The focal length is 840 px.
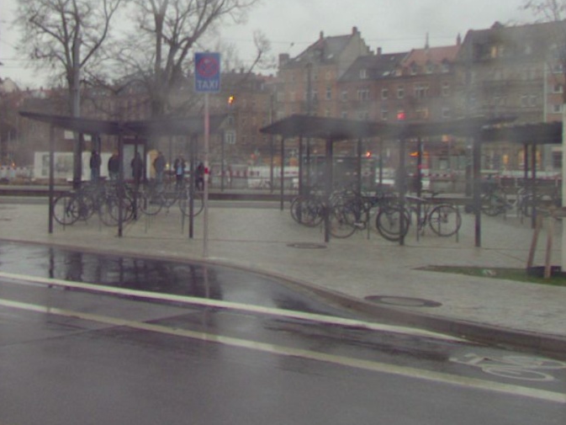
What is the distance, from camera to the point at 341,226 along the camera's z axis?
18.8m

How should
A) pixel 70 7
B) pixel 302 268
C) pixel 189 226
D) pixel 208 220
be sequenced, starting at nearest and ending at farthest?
pixel 302 268
pixel 189 226
pixel 208 220
pixel 70 7

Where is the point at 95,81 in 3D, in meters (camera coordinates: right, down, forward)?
(-13.69, -9.34, 60.18)

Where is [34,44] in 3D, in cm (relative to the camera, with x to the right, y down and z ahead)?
(-1820, -1201, 5934)

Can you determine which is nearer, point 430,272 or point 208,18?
point 430,272

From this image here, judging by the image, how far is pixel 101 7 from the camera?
6602 centimetres

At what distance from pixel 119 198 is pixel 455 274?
379 inches

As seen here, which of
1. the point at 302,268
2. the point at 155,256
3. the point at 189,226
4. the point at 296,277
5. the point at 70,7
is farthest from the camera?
the point at 70,7

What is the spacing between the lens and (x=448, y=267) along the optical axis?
49.6ft

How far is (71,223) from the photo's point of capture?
63.1 ft

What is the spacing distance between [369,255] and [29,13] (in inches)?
1930

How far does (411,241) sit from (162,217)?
7.37 metres

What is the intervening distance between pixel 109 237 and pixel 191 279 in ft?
14.6

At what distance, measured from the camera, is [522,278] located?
13.2 metres

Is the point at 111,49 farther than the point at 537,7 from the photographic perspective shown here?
Yes

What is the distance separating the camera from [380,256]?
53.0 feet

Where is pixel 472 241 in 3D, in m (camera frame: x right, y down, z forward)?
(3.92, 0.55, 19.57)

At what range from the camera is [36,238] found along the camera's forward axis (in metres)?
16.2

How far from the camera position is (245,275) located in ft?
38.2

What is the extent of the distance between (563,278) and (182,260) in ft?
17.6

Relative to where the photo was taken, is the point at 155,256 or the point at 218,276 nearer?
the point at 218,276

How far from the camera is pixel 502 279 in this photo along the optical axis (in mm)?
12890

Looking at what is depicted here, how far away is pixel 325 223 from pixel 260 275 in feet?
24.1
